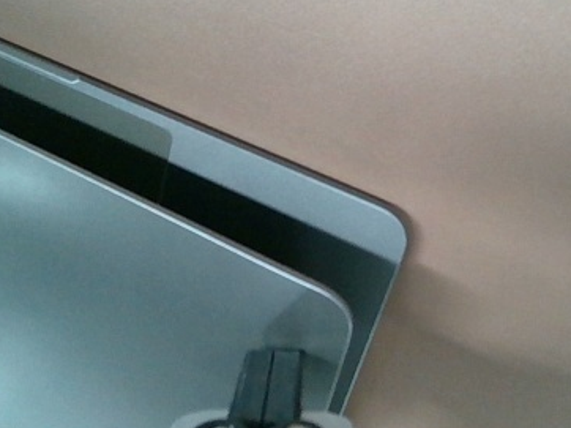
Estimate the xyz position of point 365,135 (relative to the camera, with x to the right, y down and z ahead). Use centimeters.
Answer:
(2.5, -2.4, 18.5)

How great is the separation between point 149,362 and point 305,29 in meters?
0.115

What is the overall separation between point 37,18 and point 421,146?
147 mm

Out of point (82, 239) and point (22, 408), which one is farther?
point (22, 408)

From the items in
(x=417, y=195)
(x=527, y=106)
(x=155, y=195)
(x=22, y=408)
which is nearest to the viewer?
(x=527, y=106)

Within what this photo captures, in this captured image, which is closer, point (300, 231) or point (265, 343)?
point (265, 343)

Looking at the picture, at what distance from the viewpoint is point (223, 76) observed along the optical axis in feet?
0.651

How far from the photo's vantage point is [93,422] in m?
0.228

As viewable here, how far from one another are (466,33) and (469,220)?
2.16 inches

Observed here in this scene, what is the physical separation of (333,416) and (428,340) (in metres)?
0.068

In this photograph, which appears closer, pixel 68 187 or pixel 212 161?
pixel 68 187

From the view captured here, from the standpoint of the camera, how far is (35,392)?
23.7 cm

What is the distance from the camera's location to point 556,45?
6.12 inches

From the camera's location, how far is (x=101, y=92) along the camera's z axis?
0.698ft

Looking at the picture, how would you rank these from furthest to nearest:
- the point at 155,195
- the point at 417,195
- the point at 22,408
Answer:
the point at 22,408 → the point at 155,195 → the point at 417,195

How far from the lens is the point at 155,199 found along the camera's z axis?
0.218 metres

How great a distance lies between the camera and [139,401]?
0.688 ft

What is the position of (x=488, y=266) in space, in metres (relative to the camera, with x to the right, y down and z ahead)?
(0.062, 0.016, 0.184)

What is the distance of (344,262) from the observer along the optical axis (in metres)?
0.195

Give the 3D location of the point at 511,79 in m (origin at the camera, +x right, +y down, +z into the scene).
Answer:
(0.062, -0.037, 0.163)

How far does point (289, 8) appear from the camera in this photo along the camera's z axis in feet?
0.596

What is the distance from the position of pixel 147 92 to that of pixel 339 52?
2.85 inches

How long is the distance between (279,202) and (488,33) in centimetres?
8.2
